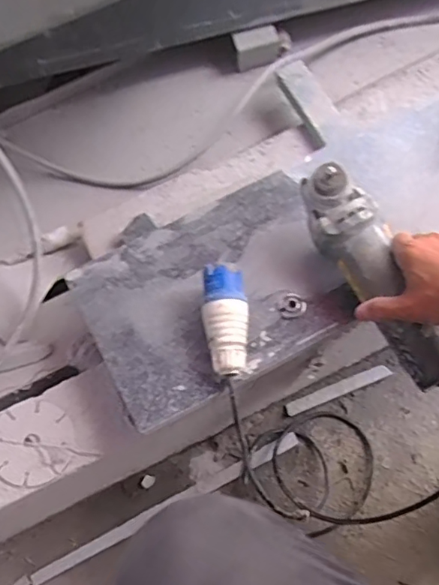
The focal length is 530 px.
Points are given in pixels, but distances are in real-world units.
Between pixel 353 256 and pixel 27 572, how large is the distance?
0.64m

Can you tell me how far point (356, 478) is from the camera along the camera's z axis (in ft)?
2.52

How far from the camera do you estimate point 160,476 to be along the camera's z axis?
0.78 meters

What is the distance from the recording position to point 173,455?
0.80m

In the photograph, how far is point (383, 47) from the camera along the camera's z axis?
88.2 centimetres

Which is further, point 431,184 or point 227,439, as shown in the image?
point 227,439

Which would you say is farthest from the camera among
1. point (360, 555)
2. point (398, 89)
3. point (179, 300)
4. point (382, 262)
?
point (398, 89)

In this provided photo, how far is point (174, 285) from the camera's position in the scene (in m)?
0.64

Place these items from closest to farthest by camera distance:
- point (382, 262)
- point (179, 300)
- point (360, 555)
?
point (382, 262) < point (179, 300) < point (360, 555)

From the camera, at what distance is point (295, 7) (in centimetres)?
82.4

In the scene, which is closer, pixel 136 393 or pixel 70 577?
pixel 136 393

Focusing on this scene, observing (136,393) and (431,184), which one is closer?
(136,393)

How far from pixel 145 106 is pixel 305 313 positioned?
18.38 inches

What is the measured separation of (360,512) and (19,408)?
0.50 meters

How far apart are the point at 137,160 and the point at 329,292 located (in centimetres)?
45.1

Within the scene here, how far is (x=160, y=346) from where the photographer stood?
59.9 centimetres

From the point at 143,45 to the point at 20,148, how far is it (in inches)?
8.98

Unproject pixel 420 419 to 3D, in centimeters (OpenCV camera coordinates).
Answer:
(31.7, 20.5, 80.3)

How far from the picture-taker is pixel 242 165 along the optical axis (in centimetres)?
76.1

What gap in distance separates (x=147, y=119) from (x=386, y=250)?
0.49 meters

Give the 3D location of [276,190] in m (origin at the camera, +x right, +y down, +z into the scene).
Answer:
(0.072, -0.116, 0.686)

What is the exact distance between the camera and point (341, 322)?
0.59m

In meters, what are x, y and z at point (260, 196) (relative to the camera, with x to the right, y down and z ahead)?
(0.052, -0.109, 0.684)
